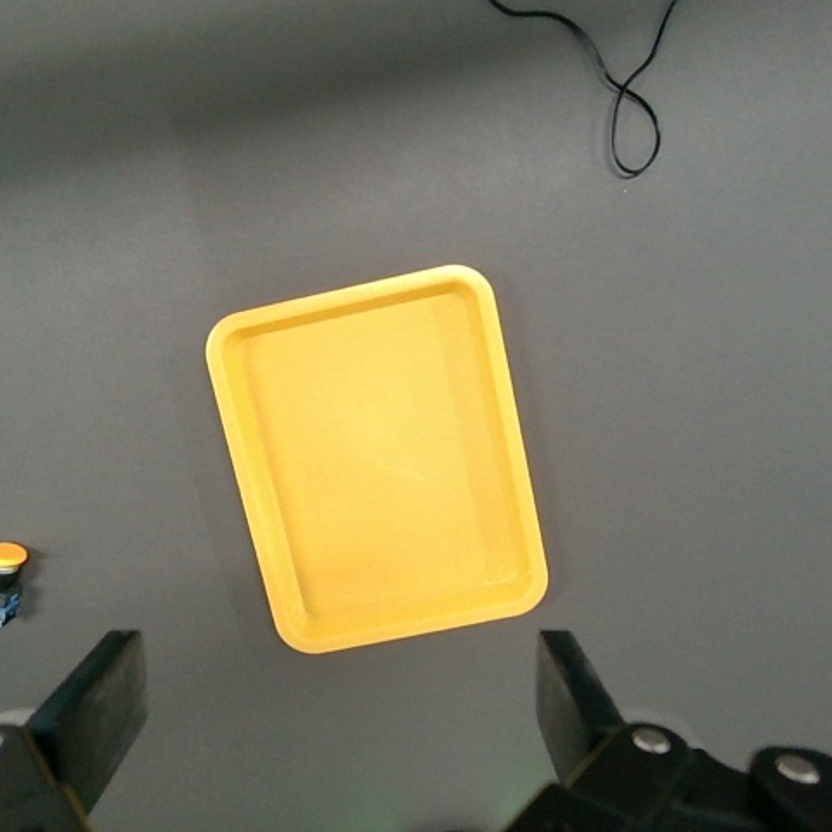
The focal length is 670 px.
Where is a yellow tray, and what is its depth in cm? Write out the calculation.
Position in the image: (364, 397)
Edges: (342, 290), (414, 634)
Size in pixels = √((414 - 342)² + (634 - 290)²) = 351 px
Physical size ≈ 33.4 cm
Distance = focal length · physical size / size in pixels = 670 · 33.4 / 351 = 63.8 cm
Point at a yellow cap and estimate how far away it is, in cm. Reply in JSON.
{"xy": [4, 555], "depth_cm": 65.7}
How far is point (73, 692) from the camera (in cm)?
12.2
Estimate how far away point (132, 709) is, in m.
0.148
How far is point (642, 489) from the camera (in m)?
0.645
